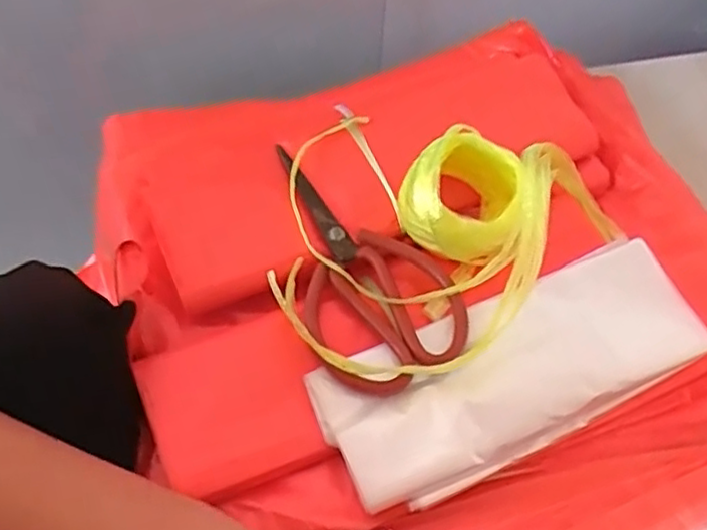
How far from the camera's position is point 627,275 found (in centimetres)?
47.3

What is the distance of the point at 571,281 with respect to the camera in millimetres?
477

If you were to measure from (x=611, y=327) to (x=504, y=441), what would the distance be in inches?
4.16

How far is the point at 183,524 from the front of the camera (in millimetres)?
313

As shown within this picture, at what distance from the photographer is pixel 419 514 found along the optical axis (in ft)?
1.411

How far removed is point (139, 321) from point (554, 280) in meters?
0.288

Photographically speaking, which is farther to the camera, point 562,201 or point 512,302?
point 562,201

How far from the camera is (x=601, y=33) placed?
779mm

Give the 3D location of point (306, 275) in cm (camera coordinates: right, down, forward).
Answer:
(-3.4, 0.7, 48.5)

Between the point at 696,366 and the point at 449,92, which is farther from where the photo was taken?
the point at 449,92

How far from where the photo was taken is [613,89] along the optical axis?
0.647 m

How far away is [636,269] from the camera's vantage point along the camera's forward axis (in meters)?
0.474

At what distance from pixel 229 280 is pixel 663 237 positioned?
32.7 centimetres

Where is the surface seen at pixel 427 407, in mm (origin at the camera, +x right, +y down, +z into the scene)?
(47, 91, 437)

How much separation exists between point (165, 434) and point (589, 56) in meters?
0.642

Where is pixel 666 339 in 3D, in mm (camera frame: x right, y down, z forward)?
(206, 49, 457)

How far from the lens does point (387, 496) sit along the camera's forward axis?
415mm

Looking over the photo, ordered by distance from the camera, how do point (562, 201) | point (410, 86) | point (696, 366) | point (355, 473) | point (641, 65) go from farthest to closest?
1. point (641, 65)
2. point (410, 86)
3. point (562, 201)
4. point (696, 366)
5. point (355, 473)

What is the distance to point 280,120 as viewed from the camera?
0.566 metres

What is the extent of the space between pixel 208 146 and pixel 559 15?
1.420 ft

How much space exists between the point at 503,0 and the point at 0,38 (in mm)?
543

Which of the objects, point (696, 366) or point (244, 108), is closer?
point (696, 366)

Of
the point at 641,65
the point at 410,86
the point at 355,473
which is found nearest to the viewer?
the point at 355,473
